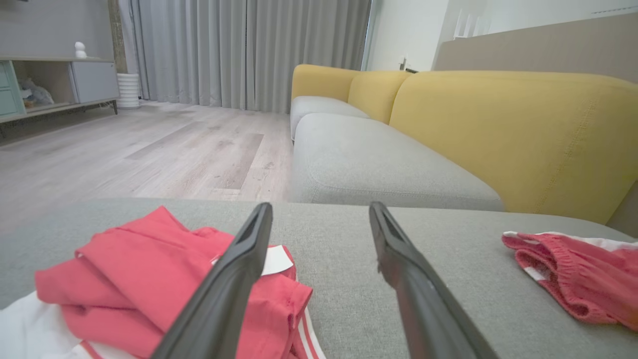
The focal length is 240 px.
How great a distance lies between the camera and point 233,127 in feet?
7.653

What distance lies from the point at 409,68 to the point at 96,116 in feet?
9.200

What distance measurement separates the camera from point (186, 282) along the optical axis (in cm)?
17.6

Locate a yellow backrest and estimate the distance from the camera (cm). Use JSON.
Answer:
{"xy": [498, 129], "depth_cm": 76.0}

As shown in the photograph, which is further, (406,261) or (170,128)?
(170,128)

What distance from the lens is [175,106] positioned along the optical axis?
9.664ft

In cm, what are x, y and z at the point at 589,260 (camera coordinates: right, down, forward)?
(27.9, 7.2, 23.7)

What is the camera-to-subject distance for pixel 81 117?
204.7 centimetres

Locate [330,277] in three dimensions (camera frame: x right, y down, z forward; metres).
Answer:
(0.010, 0.087, 0.242)

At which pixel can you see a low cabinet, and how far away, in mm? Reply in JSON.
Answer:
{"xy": [55, 85], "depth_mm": 1733}

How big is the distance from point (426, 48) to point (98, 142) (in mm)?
2369

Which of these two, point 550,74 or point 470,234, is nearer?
point 470,234

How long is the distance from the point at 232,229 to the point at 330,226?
12.8cm

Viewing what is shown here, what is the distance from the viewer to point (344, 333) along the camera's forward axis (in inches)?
7.55

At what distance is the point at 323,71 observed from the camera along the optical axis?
2.576 metres

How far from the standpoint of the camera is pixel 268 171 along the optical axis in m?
1.462

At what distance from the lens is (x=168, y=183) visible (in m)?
1.171

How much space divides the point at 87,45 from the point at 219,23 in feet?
4.597

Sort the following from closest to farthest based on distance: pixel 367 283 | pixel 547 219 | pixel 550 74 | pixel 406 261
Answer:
pixel 406 261, pixel 367 283, pixel 547 219, pixel 550 74

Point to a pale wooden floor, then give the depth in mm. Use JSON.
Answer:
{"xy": [149, 154], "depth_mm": 1482}
